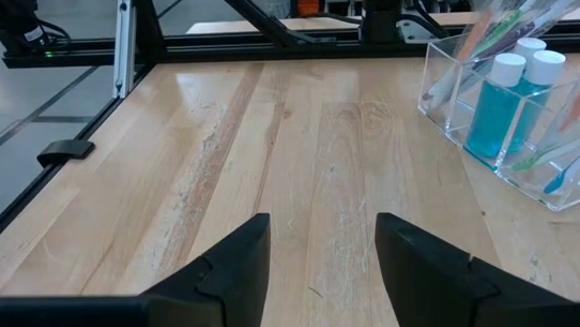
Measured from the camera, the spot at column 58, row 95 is 2.21 m away.
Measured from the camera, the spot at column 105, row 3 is 3.44 m away.
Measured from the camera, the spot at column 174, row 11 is 3.60 m away.
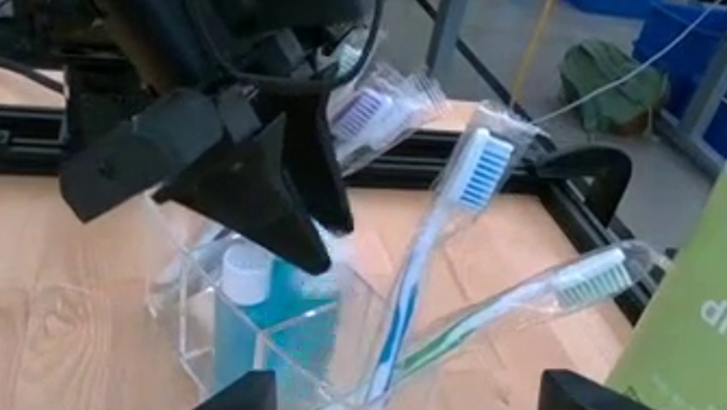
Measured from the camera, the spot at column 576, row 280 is 0.26 m away.
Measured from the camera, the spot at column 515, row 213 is 0.59 m away.
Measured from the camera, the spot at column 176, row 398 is 0.36 m away.
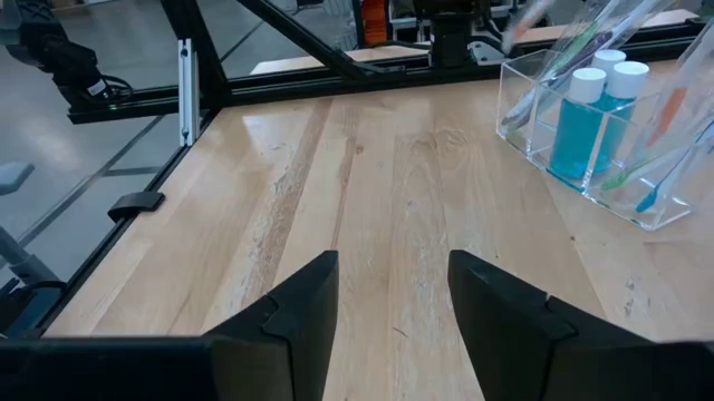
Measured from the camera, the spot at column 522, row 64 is 0.36 m away.
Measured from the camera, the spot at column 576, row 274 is 0.25 m away.
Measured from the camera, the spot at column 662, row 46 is 0.46 m away.
